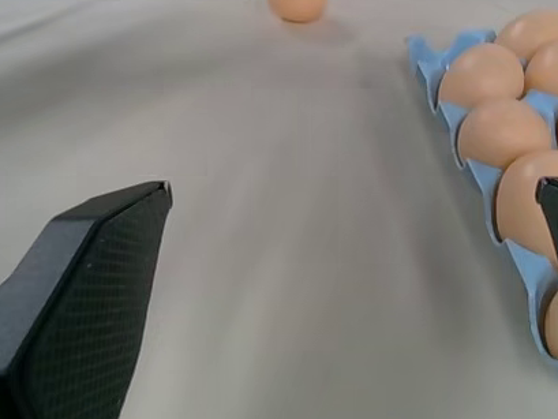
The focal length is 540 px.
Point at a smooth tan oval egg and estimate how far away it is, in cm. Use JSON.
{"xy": [504, 130], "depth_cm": 23.3}
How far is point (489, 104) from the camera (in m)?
0.24
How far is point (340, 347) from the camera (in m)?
0.20
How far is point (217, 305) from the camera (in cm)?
21.1
